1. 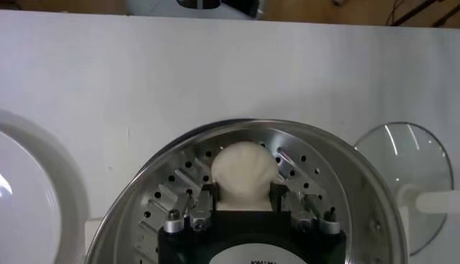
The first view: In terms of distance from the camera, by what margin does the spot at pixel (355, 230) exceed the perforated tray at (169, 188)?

39 mm

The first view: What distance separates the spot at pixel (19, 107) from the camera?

348 mm

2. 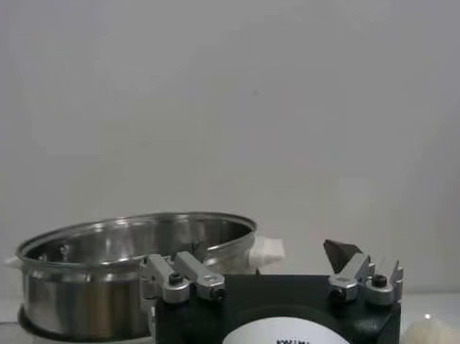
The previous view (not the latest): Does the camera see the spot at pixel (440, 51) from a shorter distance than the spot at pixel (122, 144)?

No

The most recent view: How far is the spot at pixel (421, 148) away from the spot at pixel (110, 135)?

628 mm

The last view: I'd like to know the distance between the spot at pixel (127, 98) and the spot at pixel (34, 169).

232 mm

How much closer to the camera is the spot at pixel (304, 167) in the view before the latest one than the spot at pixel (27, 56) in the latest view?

311 mm

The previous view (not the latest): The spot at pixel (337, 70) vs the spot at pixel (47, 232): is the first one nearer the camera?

No

